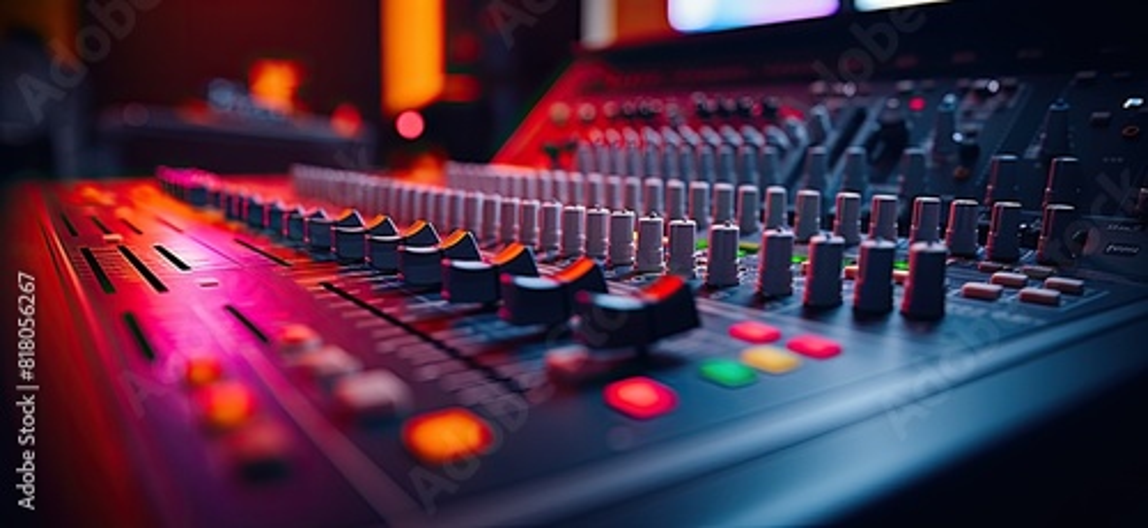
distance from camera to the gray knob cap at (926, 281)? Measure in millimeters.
I'd say 232 mm.
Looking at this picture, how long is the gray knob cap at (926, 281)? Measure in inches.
I'd say 0.6 in.
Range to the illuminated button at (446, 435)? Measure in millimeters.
Roughly 162 mm.
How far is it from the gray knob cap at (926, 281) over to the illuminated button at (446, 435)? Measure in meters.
0.119 m or so.
